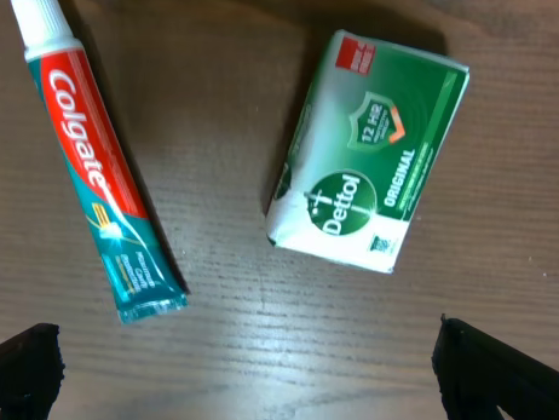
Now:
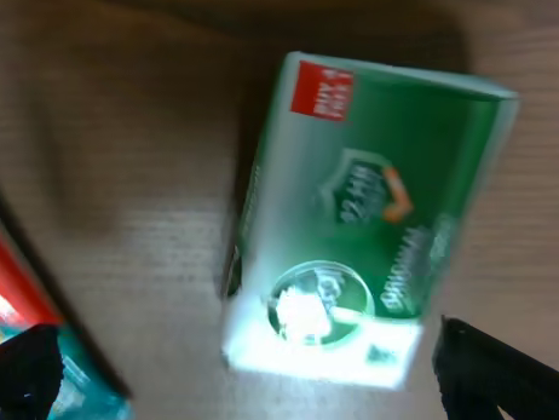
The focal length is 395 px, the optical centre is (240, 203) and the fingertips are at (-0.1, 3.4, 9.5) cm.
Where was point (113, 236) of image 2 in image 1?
[191, 160]
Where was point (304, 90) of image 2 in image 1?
[344, 53]
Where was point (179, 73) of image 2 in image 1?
[256, 45]
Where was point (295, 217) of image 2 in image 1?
[333, 136]
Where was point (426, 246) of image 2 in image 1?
[414, 165]
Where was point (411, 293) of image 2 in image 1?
[403, 198]
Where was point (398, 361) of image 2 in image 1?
[391, 251]
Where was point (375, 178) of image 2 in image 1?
[384, 113]
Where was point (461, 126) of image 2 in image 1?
[439, 85]
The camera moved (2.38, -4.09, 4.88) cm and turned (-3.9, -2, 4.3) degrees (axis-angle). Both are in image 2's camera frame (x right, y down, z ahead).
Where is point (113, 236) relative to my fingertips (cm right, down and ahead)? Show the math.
In image 1: (191, 160)
Lens distortion: small
With the camera's turn undone = (191, 160) rotated by (3.9, 2, -4.3) degrees = (200, 136)
Parallax in y = 136 - 236 = -100 px
Pixels from centre = 136 - 203 = -67 px
Depth = (focal length * move down - pixels from centre * move ahead) / parallax = (395 * (-4.09) - (-67) * 4.88) / (-100) = (-1615.55 - (-326.96)) / (-100) = -1288.59 / (-100) = 12.9 cm
Right of the camera = (x - centre x) * depth / focal length = (113 - 240) * 12.9 / 395 = -4.1 cm
Down from the camera = (y - centre y) * depth / focal length = (236 - 203) * 12.9 / 395 = 1.1 cm
From the fingertips = (right, down, depth) - fingertips = (-4.1, 1.1, 12.9) - (-0.1, 3.4, 9.5) = (-4.0, -2.3, 3.4) cm
Would the fingertips close on that exact spot? no
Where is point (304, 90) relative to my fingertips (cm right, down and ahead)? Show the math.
In image 1: (344, 53)
Lens distortion: small
With the camera's turn undone = (344, 53) rotated by (3.9, 2, -4.3) degrees = (349, 11)
Parallax in y = 11 - 90 = -79 px
Pixels from centre = 11 - 203 = -192 px
Depth = (focal length * move down - pixels from centre * move ahead) / parallax = (395 * (-4.09) - (-192) * 4.88) / (-79) = (-1615.55 - (-936.96)) / (-79) = -678.59 / (-79) = 8.6 cm
Right of the camera = (x - centre x) * depth / focal length = (304 - 240) * 8.6 / 395 = 1.4 cm
Down from the camera = (y - centre y) * depth / focal length = (90 - 203) * 8.6 / 395 = -2.5 cm
From the fingertips = (right, down, depth) - fingertips = (1.4, -2.5, 8.6) - (-0.1, 3.4, 9.5) = (1.5, -5.9, -0.9) cm
Would the fingertips close on that exact spot? no
